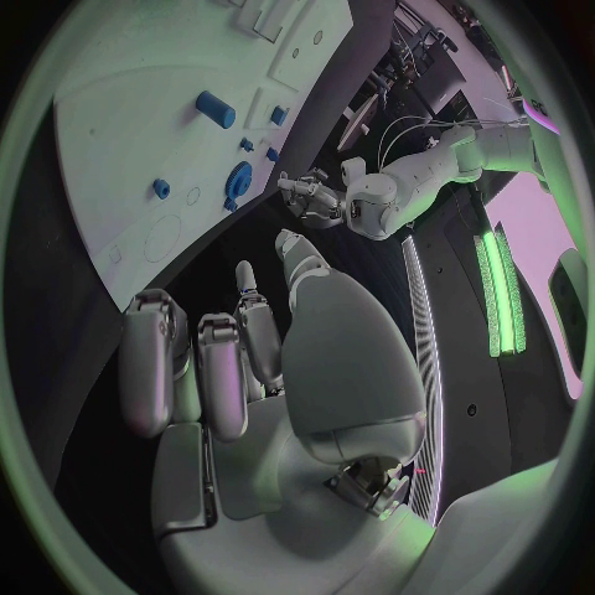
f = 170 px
<question>Estimate the distance from the camera to the gear seen at <238, 181>. (Unit: inches) Answer in a sentence.</question>
<answer>The gear seen at <238, 181> lies at roughly 9.8 inches from the camera.</answer>
<question>Work out how far pixel <158, 260> is from the camera's viewpoint. (Unit: inches) Answer in a sentence.</question>
<answer>Relative to the camera, pixel <158, 260> sits at a depth of 7.4 inches.</answer>
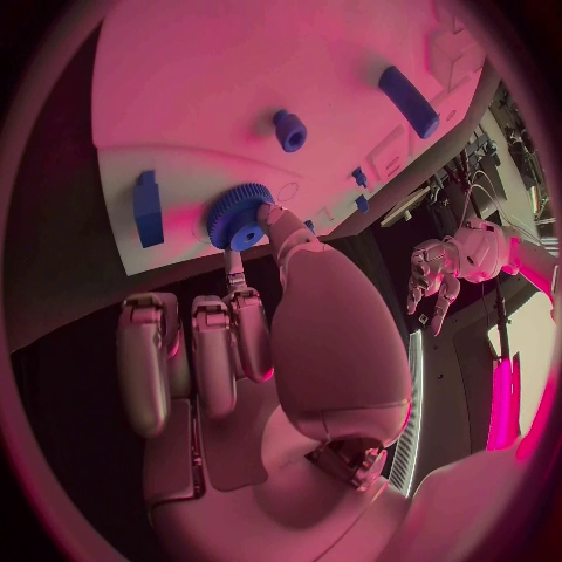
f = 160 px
<question>Estimate the distance from the camera to the blue gear seen at <240, 216>. (Unit: inches) Answer in a sentence.</question>
<answer>The blue gear seen at <240, 216> lies at roughly 4.4 inches from the camera.</answer>
<question>Work out how far pixel <216, 144> is from the camera's viewpoint. (Unit: inches) Answer in a sentence.</question>
<answer>Relative to the camera, pixel <216, 144> sits at a depth of 2.4 inches.</answer>
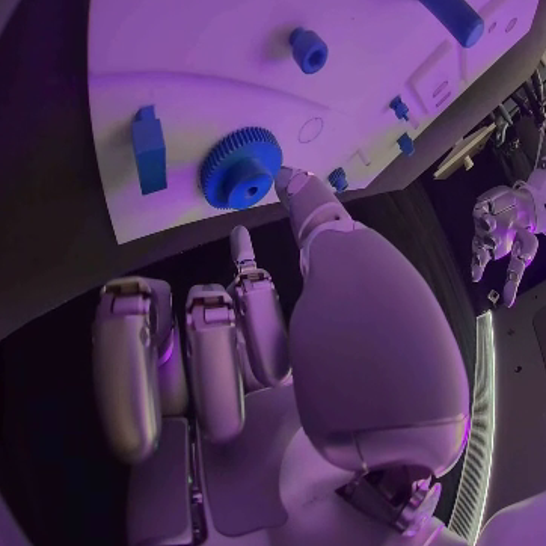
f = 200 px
<question>Estimate the distance from the camera to pixel <210, 187>. (Unit: inches) Tell me briefly.</question>
<answer>Pixel <210, 187> lies at roughly 4.9 inches from the camera.</answer>
<question>Work out how far the gear seen at <240, 168> is from the camera's viewpoint. (Unit: inches) Answer in a sentence.</question>
<answer>Relative to the camera, the gear seen at <240, 168> sits at a depth of 4.6 inches.</answer>
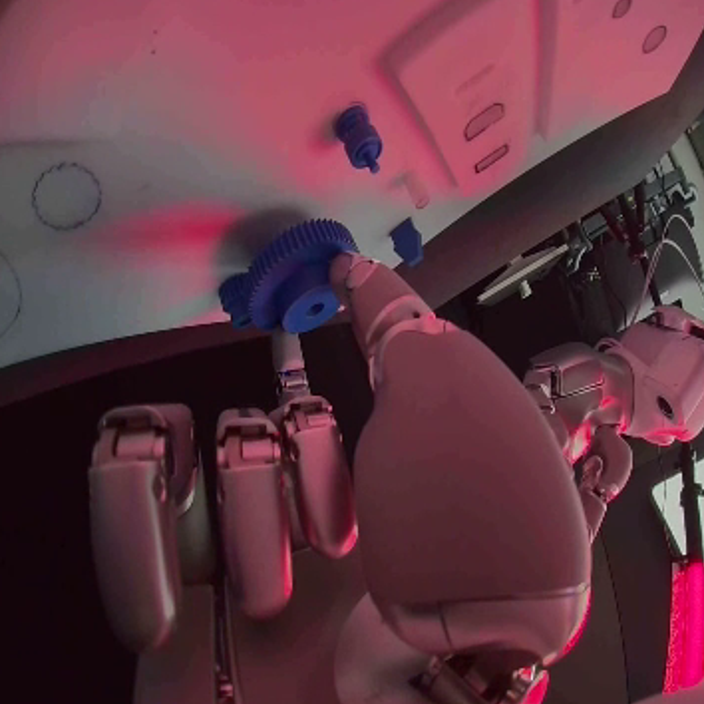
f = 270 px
<question>Estimate the distance from the camera to pixel <436, 237>. (Unit: inches) Tell me briefly.</question>
<answer>Pixel <436, 237> lies at roughly 9.7 inches from the camera.</answer>
<question>Work out how far pixel <541, 325> is from the camera's viewpoint. (Unit: inches) Answer in a sentence.</question>
<answer>Relative to the camera, pixel <541, 325> sits at a depth of 78.6 inches.</answer>
